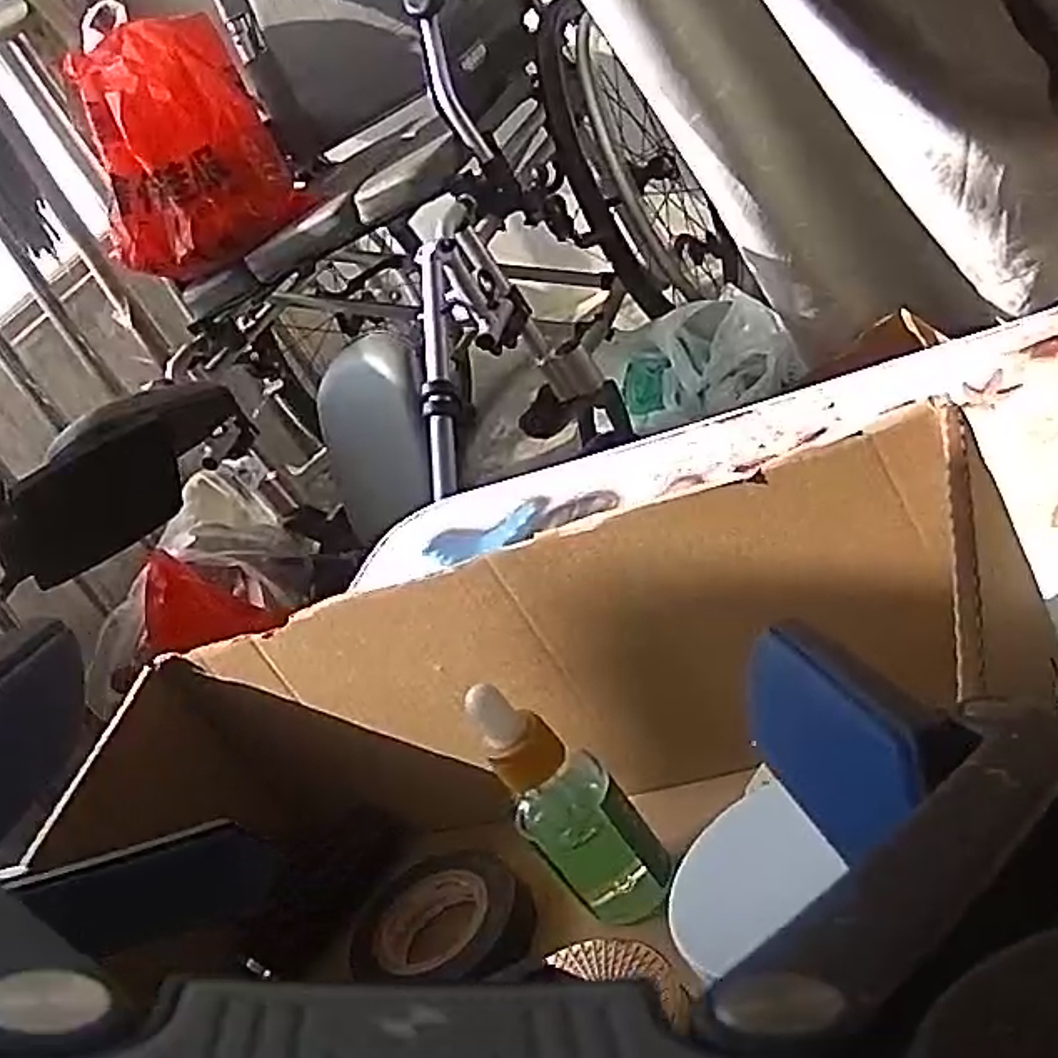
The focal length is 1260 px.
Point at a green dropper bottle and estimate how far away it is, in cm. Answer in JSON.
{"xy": [576, 813], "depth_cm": 36.4}
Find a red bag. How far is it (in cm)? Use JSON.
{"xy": [187, 151], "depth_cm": 156.3}
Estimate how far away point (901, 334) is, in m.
1.383
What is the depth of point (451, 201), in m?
1.465
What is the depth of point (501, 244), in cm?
152.2
